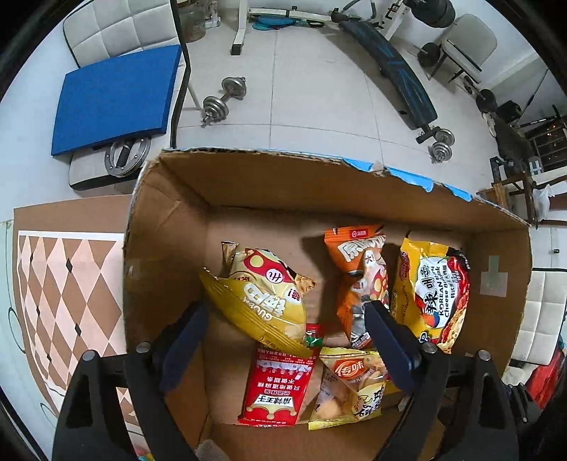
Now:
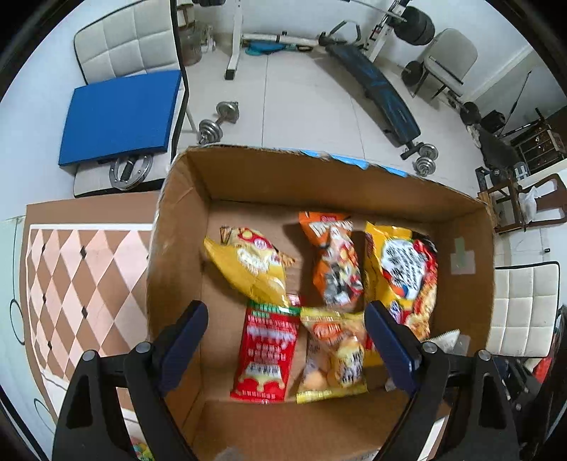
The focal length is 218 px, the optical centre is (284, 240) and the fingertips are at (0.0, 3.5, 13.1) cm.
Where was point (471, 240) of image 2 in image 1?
[506, 259]
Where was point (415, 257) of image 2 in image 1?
[449, 277]
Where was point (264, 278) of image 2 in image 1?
[279, 323]
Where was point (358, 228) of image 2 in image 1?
[390, 240]
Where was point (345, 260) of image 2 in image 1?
[379, 291]
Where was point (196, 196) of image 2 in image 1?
[186, 210]
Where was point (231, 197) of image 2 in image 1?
[234, 203]
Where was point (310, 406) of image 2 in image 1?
[322, 432]
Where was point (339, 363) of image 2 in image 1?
[358, 399]
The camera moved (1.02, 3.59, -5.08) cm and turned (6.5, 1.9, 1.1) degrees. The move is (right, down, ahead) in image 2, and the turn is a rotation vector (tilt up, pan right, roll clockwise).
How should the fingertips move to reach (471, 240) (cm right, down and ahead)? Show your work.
In image 1: (506, 259)
Lens distortion: too large to triangulate
Depth ~ 20.6 cm
Right of the camera ~ 24.3 cm
Down from the camera ~ 0.1 cm
From the fingertips = (right, down, depth) - fingertips = (24.3, 0.1, 20.6) - (0.0, 3.5, 13.1) = (24.3, -3.4, 7.5) cm
Between the fingers? no
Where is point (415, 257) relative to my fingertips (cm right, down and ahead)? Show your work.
In image 1: (449, 277)
Lens distortion: too large to triangulate
Depth ~ 22.8 cm
Right of the camera ~ 15.8 cm
Down from the camera ~ 2.1 cm
From the fingertips = (right, down, depth) - fingertips = (15.8, 2.1, 22.8) - (0.0, 3.5, 13.1) = (15.8, -1.4, 9.7) cm
Between the fingers? no
